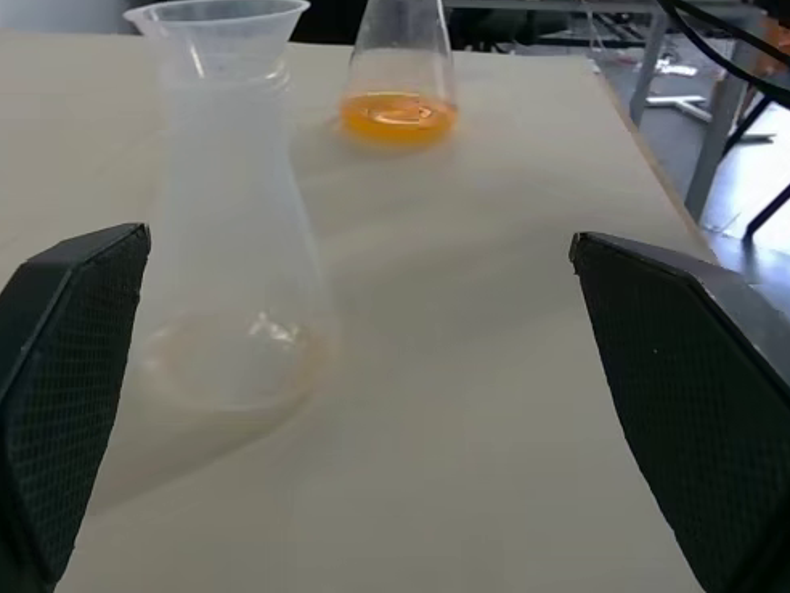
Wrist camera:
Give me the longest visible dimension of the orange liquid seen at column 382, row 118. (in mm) 84
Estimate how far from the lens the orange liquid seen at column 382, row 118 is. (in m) 0.467
